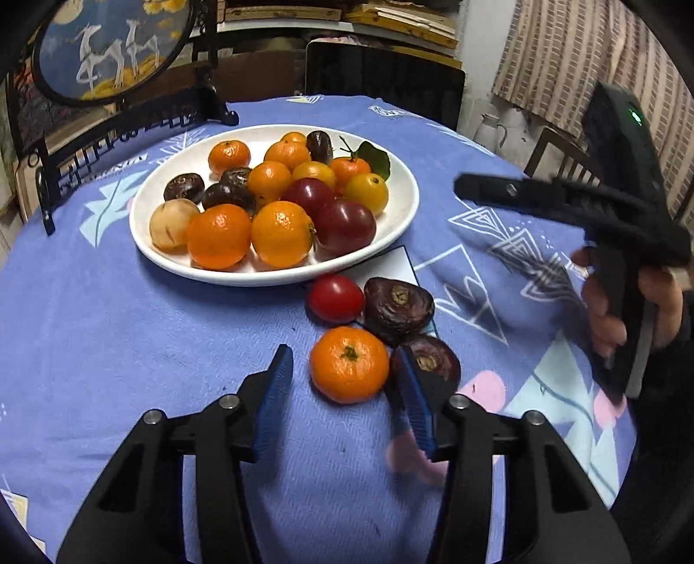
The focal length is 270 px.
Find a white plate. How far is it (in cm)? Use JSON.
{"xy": [150, 195], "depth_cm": 18.9}
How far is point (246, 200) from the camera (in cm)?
17.8
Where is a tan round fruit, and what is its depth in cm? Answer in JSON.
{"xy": [169, 222], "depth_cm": 14.7}
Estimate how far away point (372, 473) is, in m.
0.104
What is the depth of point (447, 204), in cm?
27.2
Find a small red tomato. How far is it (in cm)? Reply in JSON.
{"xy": [336, 298], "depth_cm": 14.5}
